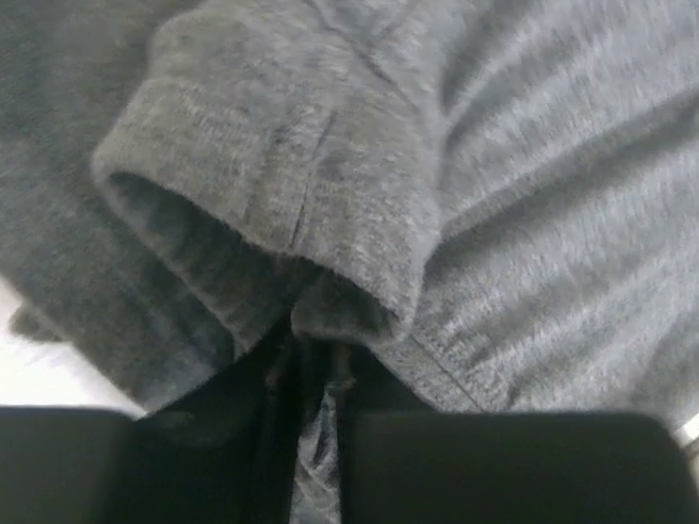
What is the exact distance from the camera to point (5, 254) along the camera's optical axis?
10.9 centimetres

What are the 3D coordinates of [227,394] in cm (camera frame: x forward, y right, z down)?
(8.6, -1.8, 2.0)

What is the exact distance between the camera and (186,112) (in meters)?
0.105

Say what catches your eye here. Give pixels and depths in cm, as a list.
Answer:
- thick rolled hem (271, 199): 10.4 cm

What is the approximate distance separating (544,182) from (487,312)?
0.043m

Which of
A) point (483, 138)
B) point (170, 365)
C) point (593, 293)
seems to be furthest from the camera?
point (593, 293)

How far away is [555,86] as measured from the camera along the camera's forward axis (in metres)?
0.158

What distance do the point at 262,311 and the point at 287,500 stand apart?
4.5cm

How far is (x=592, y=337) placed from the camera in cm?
18.1

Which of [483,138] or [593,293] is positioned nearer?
[483,138]

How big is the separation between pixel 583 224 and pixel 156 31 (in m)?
0.129

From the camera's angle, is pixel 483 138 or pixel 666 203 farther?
pixel 666 203

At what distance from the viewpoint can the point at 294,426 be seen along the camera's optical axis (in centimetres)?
10.1

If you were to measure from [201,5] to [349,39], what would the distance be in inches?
1.23

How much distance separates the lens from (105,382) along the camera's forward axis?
154mm

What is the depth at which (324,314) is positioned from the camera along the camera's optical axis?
0.122m

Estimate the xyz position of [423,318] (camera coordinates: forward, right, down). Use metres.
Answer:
(0.152, 0.019, 0.015)

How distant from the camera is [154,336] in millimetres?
126
